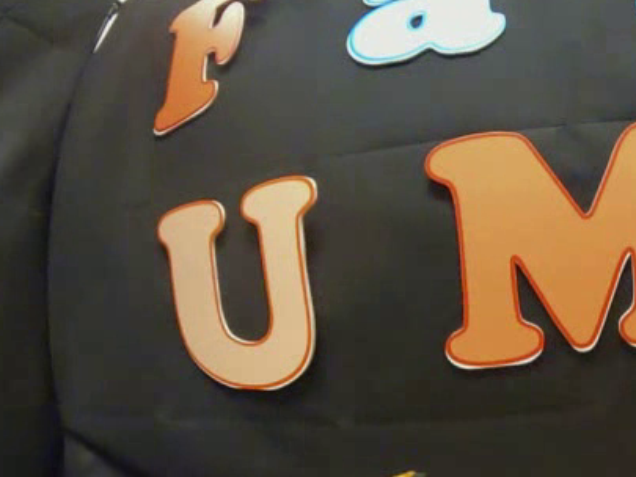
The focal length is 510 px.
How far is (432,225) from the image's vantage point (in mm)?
659

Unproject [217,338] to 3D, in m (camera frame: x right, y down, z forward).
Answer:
(-0.171, 0.170, 0.790)

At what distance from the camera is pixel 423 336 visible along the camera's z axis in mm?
647

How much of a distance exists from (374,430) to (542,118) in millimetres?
547

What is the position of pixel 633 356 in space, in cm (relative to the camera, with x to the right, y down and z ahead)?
(38.6, 17.2, 51.9)

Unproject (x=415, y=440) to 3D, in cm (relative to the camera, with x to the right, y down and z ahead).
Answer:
(11.6, 31.5, 64.0)

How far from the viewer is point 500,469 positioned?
0.582 metres

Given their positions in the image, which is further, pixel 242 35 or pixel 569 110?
pixel 242 35

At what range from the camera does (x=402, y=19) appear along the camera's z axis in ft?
2.406

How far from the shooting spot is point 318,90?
777mm

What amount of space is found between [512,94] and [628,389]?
0.487 metres

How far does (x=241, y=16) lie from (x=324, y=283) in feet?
2.020

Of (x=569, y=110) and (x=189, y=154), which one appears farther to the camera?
(x=189, y=154)

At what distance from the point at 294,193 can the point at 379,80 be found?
0.226 metres

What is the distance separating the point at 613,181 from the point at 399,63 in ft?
1.236

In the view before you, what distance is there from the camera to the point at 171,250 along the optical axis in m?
0.856

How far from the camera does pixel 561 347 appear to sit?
1.851 ft

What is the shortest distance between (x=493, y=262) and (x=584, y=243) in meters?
0.120

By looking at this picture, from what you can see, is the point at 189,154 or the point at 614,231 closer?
the point at 614,231

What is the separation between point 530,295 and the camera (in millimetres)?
584

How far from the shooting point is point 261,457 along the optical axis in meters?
0.755
